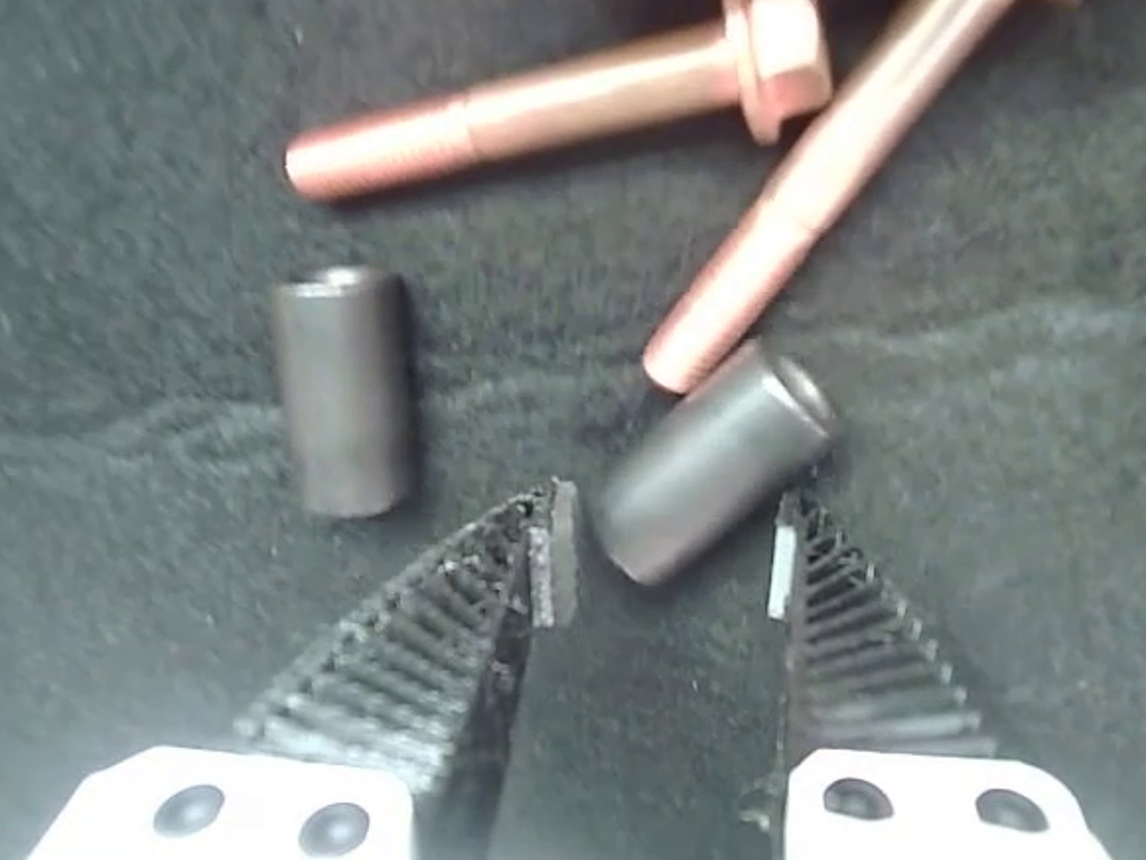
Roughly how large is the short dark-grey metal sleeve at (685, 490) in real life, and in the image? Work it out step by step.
Actual span ~ 3.9 cm
Edges: (612, 559), (809, 375)
Span in the image = sqrt((809 - 612)**2 + (559 - 375)**2) = 270 px
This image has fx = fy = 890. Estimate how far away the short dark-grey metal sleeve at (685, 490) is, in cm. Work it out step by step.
Distance from the camera = focal length * actual span / span in the image = 890 * 3.9 / 270 = 12.9 cm
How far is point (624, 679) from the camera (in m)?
0.151
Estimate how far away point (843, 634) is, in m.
0.099
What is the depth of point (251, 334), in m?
0.147
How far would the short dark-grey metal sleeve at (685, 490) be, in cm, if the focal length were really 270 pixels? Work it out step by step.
Distance from the camera = focal length * actual span / span in the image = 270 * 3.9 / 270 = 3.9 cm
